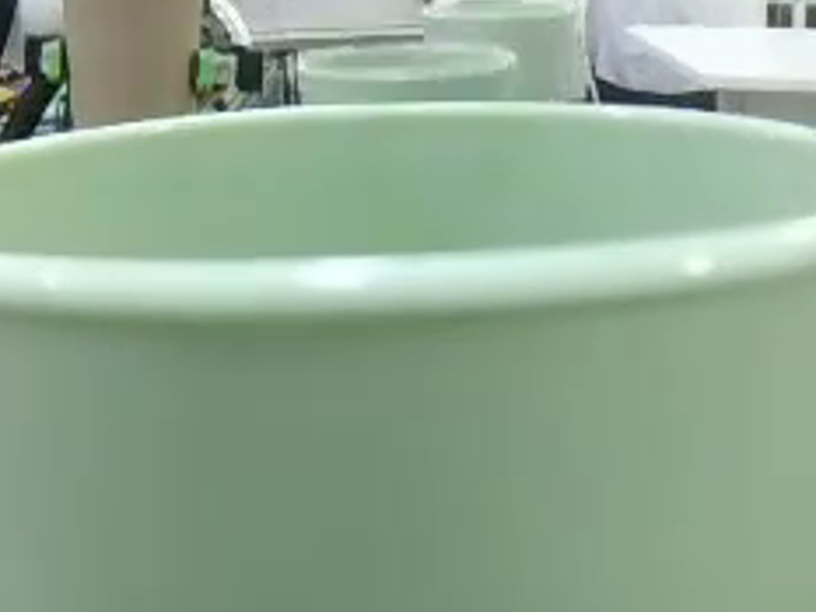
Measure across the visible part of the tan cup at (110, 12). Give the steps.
Real size ~ 7.5 cm
Endpoints: (63, 16), (199, 6)
Size in pixels = sqrt((199 - 63)**2 + (16 - 6)**2) = 136 px
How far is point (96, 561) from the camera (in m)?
0.065
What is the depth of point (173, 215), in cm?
12.1
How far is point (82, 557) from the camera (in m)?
0.066
